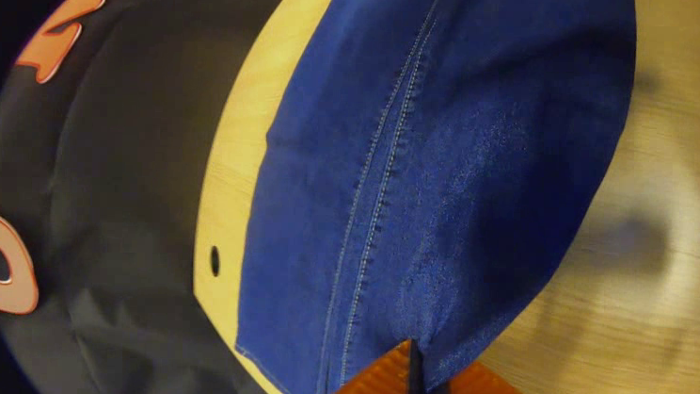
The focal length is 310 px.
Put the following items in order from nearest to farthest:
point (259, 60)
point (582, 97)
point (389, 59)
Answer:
point (582, 97)
point (389, 59)
point (259, 60)

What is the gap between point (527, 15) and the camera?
123 millimetres

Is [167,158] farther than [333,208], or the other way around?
[167,158]

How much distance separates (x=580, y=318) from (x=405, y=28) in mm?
245

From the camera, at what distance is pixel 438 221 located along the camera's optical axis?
156mm

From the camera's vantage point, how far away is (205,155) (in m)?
0.563

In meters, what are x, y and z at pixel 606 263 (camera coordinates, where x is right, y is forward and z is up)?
(0.111, 0.094, -0.032)

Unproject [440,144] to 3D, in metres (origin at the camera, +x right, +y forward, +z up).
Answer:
(0.050, 0.162, 0.034)

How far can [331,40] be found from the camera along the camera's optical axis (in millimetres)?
265

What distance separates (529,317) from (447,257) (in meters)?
0.056

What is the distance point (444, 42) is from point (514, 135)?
0.092 meters

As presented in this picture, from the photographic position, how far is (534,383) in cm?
10.4

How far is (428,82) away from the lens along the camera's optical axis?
17.4 cm

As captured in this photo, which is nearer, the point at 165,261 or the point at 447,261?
the point at 447,261

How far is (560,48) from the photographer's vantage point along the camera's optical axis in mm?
111

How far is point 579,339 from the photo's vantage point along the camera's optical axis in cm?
9.5

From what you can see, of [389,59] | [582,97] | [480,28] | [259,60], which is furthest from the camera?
[259,60]

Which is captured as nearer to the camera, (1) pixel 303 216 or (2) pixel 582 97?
(2) pixel 582 97

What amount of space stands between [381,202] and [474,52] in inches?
4.79

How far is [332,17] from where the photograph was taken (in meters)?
0.279

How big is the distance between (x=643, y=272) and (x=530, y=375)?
0.274ft

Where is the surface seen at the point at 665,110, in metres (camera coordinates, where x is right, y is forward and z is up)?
(0.140, 0.075, 0.053)

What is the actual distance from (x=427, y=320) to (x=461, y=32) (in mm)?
201
